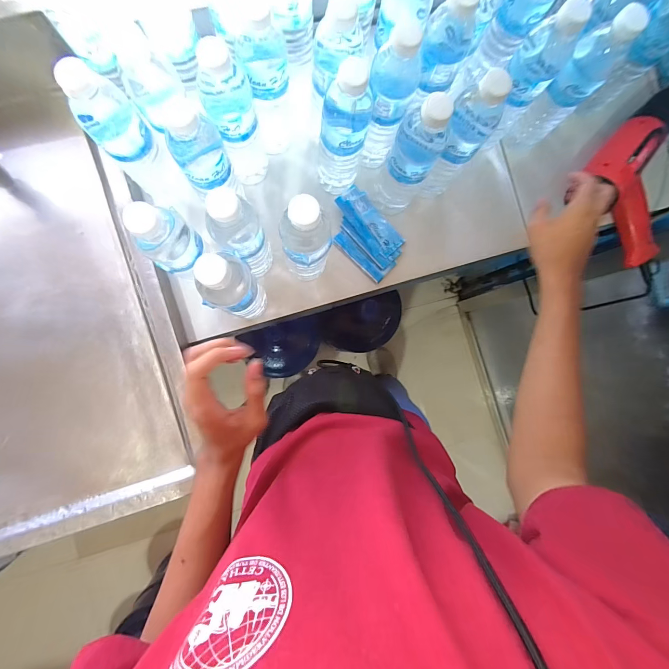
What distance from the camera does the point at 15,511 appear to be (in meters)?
0.459

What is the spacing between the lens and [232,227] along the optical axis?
0.378 metres

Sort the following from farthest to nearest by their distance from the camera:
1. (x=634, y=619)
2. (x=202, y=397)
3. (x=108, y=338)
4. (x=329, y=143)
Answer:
(x=108, y=338) > (x=329, y=143) > (x=202, y=397) > (x=634, y=619)

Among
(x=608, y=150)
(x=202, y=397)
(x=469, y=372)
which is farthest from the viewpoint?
(x=469, y=372)

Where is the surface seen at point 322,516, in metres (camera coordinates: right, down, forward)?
(-0.010, 0.156, 0.285)

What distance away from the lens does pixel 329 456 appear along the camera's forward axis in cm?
37.3

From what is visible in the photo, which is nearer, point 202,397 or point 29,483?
point 202,397

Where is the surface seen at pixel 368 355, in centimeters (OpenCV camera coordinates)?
(13.3, 8.4, 133.9)

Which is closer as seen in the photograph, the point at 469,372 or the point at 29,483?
the point at 29,483

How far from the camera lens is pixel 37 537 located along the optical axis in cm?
45.2

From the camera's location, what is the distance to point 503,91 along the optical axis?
1.180 ft

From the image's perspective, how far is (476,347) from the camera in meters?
1.372

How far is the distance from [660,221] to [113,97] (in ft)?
2.900

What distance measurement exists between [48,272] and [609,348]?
6.301 ft

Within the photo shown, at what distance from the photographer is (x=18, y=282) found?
46.2cm

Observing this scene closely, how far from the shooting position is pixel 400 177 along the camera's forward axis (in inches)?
17.46

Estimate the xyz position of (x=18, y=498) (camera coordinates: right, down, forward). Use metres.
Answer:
(-0.440, 0.229, 0.461)

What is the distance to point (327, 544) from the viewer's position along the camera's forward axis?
0.253 m

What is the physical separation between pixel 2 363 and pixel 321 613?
1.682ft

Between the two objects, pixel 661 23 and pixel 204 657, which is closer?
pixel 204 657

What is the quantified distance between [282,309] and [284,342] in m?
0.442

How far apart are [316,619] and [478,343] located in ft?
4.289

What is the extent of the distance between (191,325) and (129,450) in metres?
0.199
